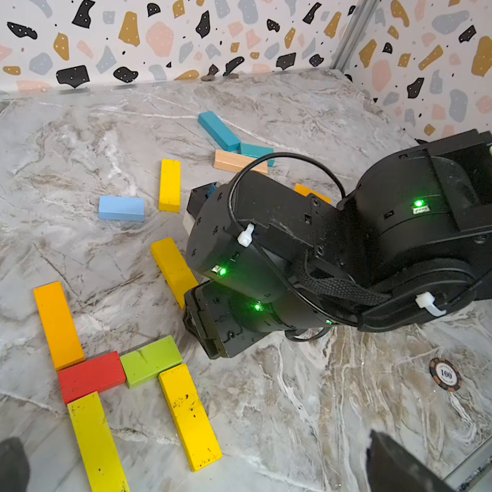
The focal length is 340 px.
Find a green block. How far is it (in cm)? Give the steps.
Pixel: (151, 360)
Edges: (125, 373), (177, 350)
Size in the image = √((177 − 125)² + (373 − 350)²) = 57 px
Physical size ≈ 5.8 cm
Depth = focal length × physical size ÷ size in the image = 340 × 5.8 ÷ 57 = 34.6 cm
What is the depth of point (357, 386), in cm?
39.8
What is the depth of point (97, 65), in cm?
61.4
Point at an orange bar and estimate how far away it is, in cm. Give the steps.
Pixel: (58, 323)
Edges: (45, 285), (71, 365)
Size in the image = √((71 − 45)² + (365 − 285)²) = 84 px
Physical size ≈ 8.9 cm
Depth = focal length × physical size ÷ size in the image = 340 × 8.9 ÷ 84 = 36.0 cm
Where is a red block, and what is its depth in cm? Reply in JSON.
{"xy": [92, 376], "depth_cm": 33.7}
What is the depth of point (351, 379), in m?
0.401
